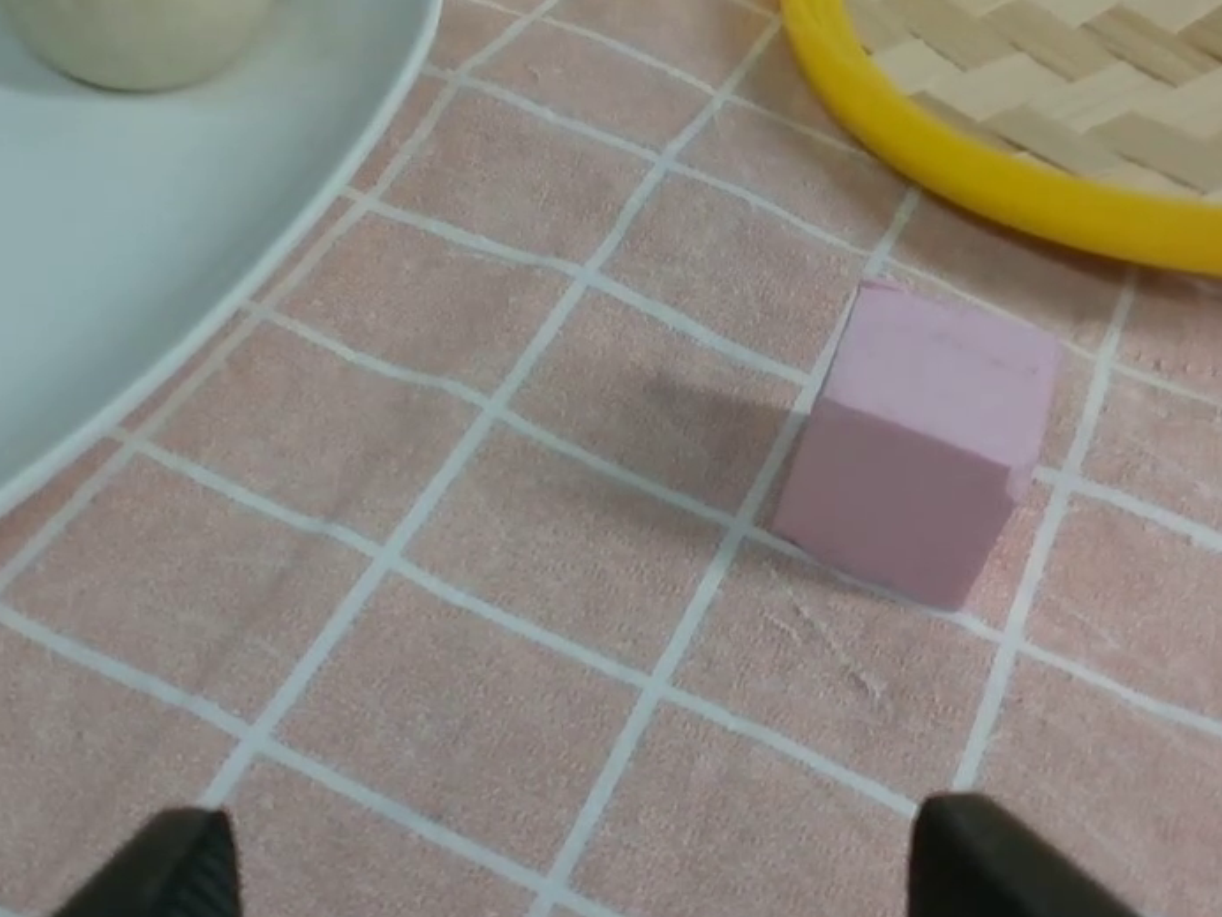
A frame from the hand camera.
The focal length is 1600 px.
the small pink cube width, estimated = 1.4 inches
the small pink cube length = 1.9 inches
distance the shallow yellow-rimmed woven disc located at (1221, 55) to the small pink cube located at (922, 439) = 7.3 inches
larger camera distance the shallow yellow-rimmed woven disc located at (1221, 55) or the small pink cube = the shallow yellow-rimmed woven disc
